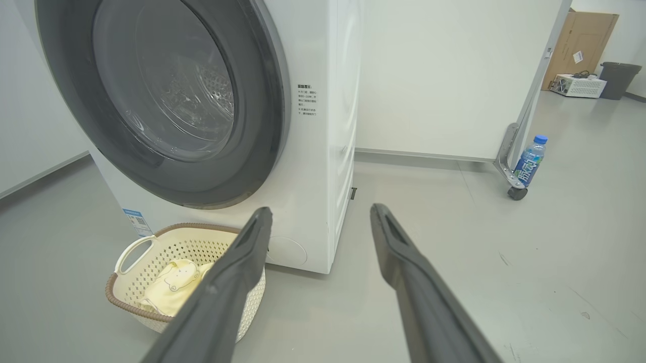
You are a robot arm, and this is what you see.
Along the camera's viewing axis, the basket @ (171, 247) is 59.3 centimetres out.
Along the camera's viewing axis, the point at (591, 52) is 209.9 centimetres out.
Along the camera's viewing axis, the point at (358, 222) is 79.6 centimetres out.
